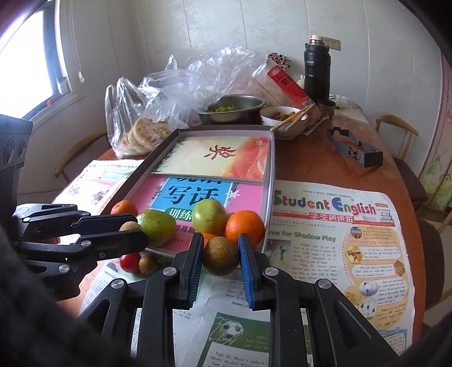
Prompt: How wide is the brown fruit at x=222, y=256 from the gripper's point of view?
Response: 2.5 centimeters

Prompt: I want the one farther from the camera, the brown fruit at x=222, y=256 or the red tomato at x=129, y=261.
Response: the red tomato

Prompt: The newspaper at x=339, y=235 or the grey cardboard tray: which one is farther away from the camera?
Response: the grey cardboard tray

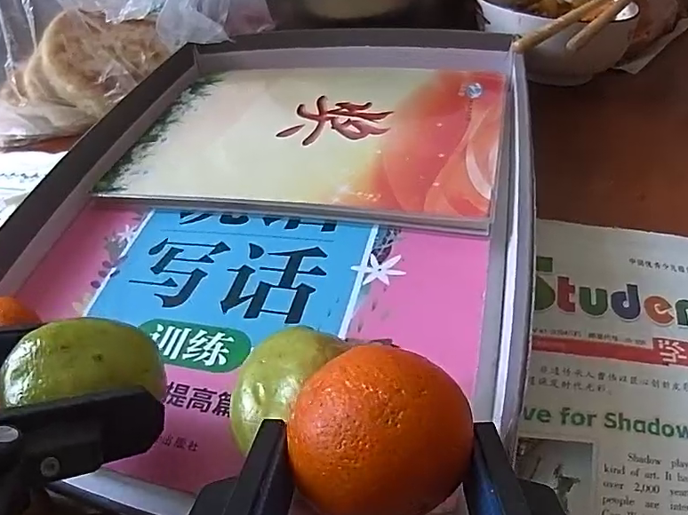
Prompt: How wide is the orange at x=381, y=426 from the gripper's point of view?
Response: 3.8 centimeters

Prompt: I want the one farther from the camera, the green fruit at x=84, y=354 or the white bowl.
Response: the white bowl

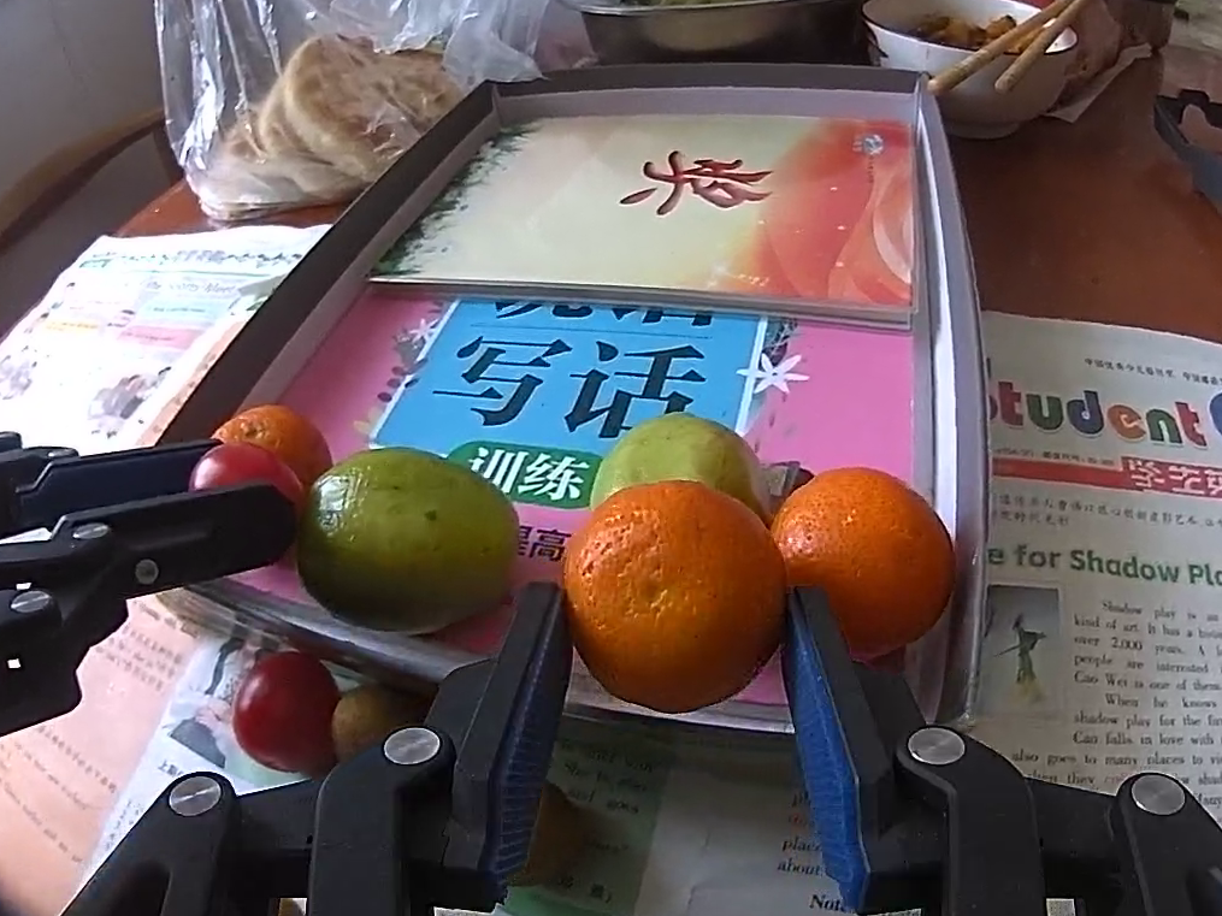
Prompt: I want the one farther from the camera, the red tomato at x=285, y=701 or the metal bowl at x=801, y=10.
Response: the metal bowl

